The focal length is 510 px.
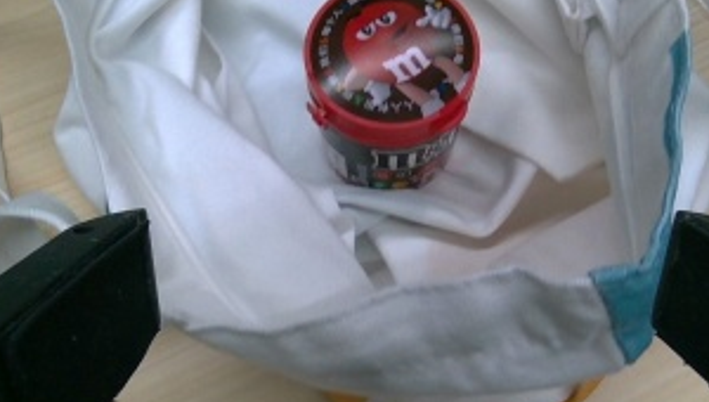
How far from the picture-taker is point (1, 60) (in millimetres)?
300

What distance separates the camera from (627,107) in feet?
0.546

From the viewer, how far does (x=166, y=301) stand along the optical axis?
16.5cm

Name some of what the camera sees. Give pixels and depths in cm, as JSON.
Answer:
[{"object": "candy tub", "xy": [393, 74], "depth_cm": 18.3}]

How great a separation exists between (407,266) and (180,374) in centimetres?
11.3

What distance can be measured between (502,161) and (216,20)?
17.4 centimetres

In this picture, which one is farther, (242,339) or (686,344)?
(242,339)

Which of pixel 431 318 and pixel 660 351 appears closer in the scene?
pixel 431 318

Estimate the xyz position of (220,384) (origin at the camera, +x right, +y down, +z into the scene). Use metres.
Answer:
(-0.059, 0.082, 0.226)

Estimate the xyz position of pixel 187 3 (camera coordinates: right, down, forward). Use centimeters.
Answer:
(-7.7, -9.1, 24.4)

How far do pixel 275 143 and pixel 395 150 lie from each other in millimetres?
90

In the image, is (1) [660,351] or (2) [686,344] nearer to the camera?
(2) [686,344]

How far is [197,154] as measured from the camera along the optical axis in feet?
0.642

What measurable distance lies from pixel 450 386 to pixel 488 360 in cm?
1.4

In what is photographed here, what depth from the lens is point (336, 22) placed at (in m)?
0.192

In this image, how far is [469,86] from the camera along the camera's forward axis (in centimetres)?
18.3

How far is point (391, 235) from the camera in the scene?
21.5 cm

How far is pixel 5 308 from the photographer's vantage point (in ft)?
0.200
